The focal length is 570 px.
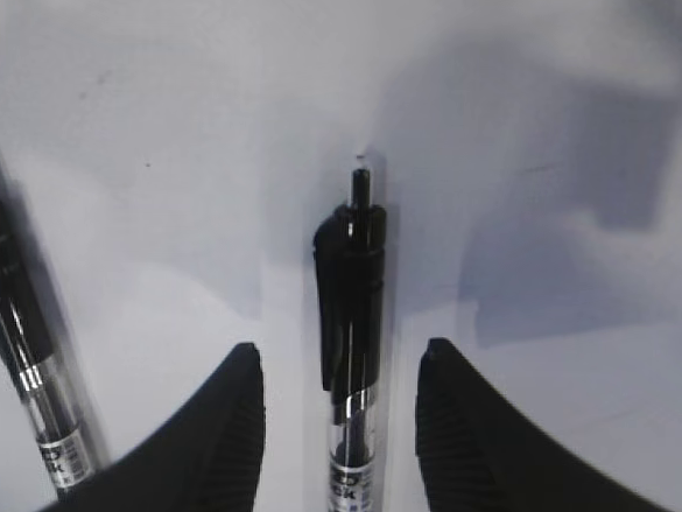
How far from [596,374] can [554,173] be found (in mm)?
50

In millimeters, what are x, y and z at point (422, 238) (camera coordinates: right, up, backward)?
(18, 4, -128)

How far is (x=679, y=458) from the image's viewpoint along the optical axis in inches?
5.54

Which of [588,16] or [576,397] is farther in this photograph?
[576,397]

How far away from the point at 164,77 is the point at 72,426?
0.100 m

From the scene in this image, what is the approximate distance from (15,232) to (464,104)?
113mm

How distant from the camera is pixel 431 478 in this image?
107mm

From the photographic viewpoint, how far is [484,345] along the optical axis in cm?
13.6

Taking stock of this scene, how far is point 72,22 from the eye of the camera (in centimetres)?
12.1

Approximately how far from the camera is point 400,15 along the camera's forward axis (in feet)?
0.360

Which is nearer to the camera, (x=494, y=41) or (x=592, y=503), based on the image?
(x=592, y=503)

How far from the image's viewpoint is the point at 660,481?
0.144 meters

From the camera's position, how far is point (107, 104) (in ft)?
0.415

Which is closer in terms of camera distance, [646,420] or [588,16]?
[588,16]

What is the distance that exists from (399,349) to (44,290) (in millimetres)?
93

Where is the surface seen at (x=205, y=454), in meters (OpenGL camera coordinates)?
(-0.018, -0.027, -0.078)

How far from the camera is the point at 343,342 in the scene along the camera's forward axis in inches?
5.17
